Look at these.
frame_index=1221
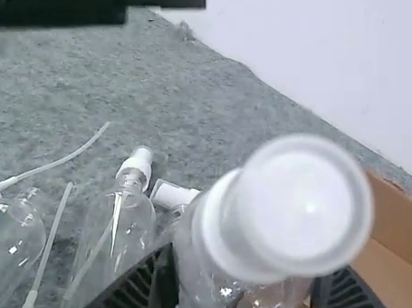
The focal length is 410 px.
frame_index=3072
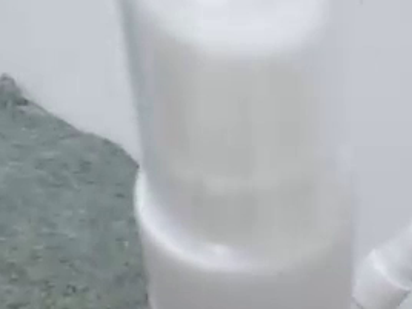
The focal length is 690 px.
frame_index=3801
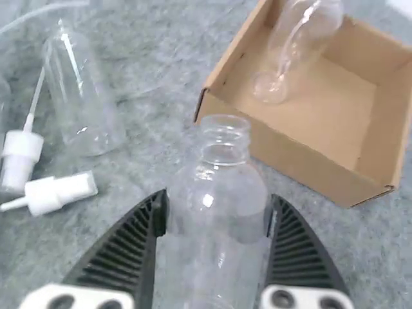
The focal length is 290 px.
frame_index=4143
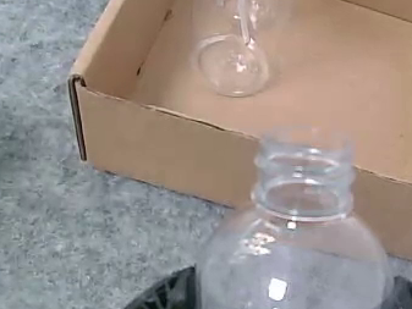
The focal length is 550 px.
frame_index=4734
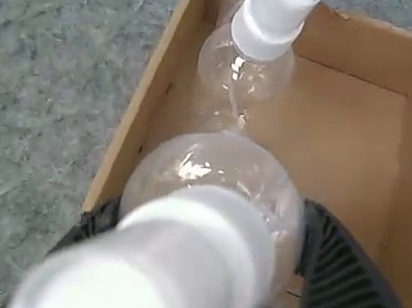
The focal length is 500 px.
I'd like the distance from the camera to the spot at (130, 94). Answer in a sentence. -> I'd say 29.4 centimeters.
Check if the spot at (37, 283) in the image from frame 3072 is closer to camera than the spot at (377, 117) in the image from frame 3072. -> Yes.
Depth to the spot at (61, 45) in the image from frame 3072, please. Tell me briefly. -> Looks like 54.3 centimeters.
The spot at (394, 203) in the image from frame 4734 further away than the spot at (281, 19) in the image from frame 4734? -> Yes.
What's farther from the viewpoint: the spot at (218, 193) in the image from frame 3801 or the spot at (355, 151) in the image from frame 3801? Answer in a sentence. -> The spot at (355, 151) in the image from frame 3801 is further.
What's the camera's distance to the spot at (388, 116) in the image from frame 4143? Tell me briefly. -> Maybe 27.1 centimeters.
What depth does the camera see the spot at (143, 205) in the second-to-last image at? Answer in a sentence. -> The camera is 23.1 centimeters from the spot at (143, 205) in the second-to-last image.
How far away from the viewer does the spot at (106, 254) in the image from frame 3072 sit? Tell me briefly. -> Approximately 41.9 centimeters.
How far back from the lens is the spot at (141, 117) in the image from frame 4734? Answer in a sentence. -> It's about 24.6 centimeters away.
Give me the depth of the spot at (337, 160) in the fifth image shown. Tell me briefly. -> Looks like 29.4 centimeters.
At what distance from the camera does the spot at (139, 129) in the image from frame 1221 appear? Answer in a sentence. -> I'd estimate 36.0 centimeters.
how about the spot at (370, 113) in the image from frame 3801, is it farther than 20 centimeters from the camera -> Yes.
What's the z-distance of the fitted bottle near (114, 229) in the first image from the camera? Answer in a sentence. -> I'd estimate 25.8 centimeters.
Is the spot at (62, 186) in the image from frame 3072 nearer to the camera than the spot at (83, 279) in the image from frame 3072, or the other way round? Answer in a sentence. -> The closer one is the spot at (83, 279) in the image from frame 3072.
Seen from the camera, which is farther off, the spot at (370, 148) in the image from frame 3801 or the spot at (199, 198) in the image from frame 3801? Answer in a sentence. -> The farther one is the spot at (370, 148) in the image from frame 3801.
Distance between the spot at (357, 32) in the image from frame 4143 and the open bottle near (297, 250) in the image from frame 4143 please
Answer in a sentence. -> It's about 21.5 centimeters.
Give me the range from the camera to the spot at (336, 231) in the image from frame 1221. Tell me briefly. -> Somewhere near 6.6 centimeters.
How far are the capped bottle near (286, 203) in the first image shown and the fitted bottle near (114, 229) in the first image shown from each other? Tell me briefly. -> 20.8 centimeters
